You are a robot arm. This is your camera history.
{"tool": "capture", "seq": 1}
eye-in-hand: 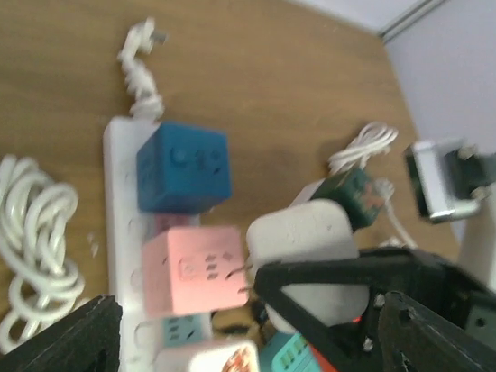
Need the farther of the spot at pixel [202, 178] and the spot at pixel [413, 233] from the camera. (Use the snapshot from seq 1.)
The spot at pixel [413, 233] sits farther back.
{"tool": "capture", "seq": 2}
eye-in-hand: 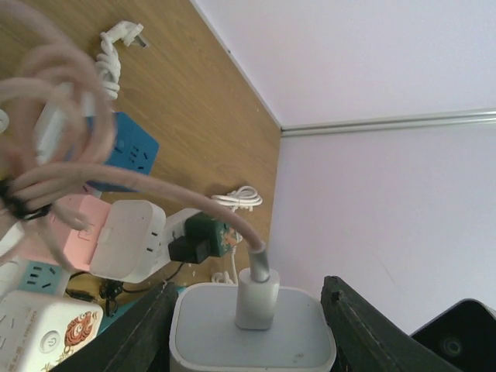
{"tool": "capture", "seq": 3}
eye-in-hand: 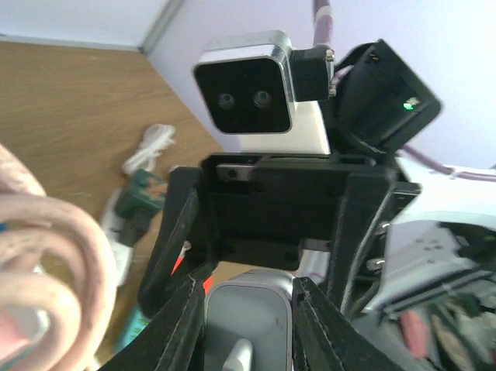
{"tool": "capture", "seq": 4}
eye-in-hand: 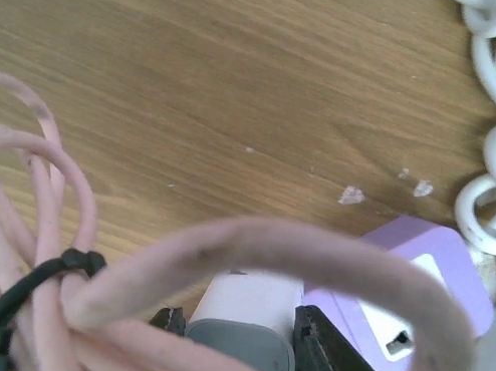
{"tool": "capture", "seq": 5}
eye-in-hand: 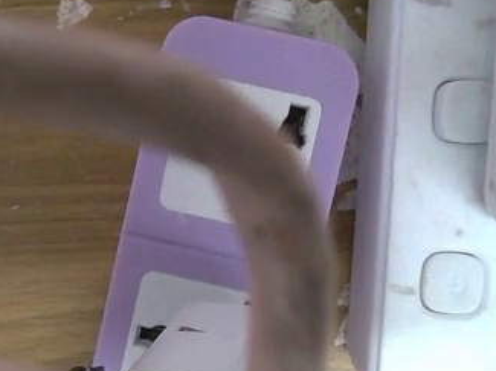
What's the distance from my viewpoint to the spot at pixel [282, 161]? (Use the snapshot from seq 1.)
Its depth is about 468 mm.
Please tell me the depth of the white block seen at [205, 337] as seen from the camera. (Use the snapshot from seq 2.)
Roughly 80 mm.
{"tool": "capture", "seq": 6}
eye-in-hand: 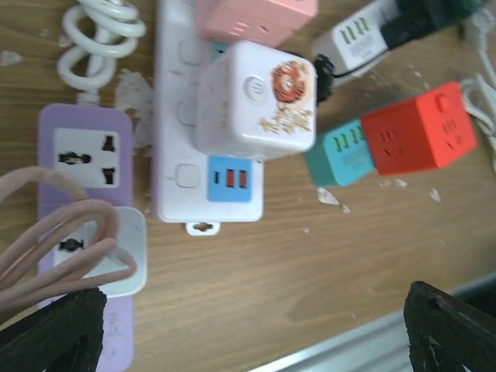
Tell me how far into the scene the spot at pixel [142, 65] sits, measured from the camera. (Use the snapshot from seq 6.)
About 231 mm from the camera.
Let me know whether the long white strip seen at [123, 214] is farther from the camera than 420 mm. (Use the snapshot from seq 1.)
No
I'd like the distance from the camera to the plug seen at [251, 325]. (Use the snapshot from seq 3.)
Estimated at 85 mm.
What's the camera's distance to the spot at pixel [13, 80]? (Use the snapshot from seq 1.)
Looks like 303 mm.
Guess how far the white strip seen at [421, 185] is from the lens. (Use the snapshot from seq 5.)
149 mm, roughly.
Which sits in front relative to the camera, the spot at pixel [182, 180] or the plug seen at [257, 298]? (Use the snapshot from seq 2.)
The closer one is the plug seen at [257, 298].
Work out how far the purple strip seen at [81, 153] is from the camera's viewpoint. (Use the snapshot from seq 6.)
The depth is 184 mm.
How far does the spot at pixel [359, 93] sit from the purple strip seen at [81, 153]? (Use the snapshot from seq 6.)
Somewhere around 272 mm.
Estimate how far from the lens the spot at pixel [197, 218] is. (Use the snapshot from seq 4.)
Approximately 178 mm.
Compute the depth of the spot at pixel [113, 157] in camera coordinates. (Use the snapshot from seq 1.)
Its depth is about 304 mm.
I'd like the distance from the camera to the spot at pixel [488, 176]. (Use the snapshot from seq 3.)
Depth: 331 mm.
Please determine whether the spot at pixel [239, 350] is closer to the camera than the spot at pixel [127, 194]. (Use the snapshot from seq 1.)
Yes
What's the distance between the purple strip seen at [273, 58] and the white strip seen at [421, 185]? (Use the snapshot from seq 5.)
About 47 mm.
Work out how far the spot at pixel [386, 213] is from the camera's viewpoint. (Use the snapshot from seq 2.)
That's 795 mm.
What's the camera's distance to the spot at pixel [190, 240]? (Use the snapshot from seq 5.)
It's roughly 146 mm from the lens.
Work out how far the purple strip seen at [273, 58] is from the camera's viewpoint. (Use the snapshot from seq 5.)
About 144 mm.
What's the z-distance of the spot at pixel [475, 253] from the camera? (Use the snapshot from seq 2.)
The spot at pixel [475, 253] sits about 686 mm away.
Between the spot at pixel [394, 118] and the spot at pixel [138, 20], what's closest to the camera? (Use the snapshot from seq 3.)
The spot at pixel [394, 118].
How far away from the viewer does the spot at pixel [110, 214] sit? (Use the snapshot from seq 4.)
175 mm or so.
